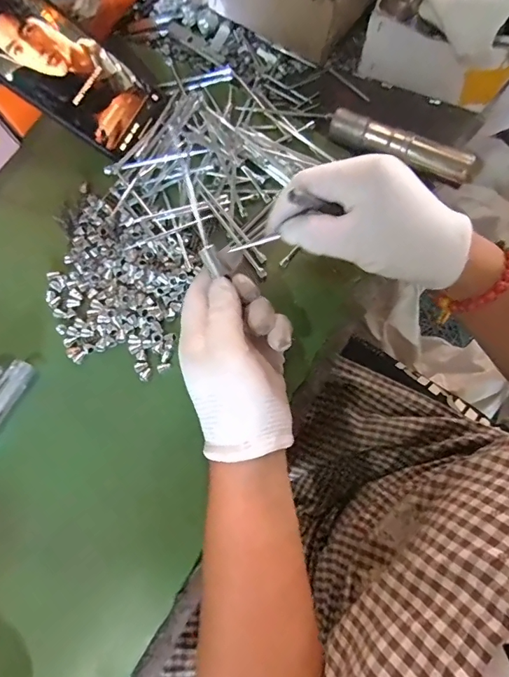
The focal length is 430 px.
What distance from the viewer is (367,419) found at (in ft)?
1.43

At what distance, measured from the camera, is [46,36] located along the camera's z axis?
330 mm

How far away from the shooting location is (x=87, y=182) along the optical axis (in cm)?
36.8

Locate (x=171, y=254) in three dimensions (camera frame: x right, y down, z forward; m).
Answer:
(-0.067, -0.069, 0.349)

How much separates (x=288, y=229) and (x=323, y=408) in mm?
238

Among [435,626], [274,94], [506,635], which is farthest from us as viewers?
[274,94]

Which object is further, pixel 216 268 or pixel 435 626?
pixel 216 268

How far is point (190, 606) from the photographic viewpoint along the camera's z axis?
30.6 cm

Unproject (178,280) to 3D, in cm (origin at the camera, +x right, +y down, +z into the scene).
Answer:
(-6.1, -4.7, 34.5)

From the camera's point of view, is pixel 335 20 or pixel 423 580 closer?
pixel 423 580

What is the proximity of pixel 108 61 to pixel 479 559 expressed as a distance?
1.413 ft

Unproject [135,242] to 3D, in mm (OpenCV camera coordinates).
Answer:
(-97, -79, 352)

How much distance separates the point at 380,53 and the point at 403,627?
41.4 cm

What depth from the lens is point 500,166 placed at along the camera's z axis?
0.70m

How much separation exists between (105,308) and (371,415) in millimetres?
275

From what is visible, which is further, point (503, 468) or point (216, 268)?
point (216, 268)

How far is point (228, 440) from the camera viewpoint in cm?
26.4

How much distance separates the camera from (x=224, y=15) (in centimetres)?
38.2

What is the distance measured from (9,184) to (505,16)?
408 millimetres

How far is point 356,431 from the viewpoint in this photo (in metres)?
0.43

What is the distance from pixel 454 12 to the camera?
295 millimetres

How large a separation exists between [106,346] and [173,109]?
0.694 feet

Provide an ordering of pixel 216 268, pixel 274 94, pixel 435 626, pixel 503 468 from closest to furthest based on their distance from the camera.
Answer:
pixel 435 626
pixel 503 468
pixel 216 268
pixel 274 94
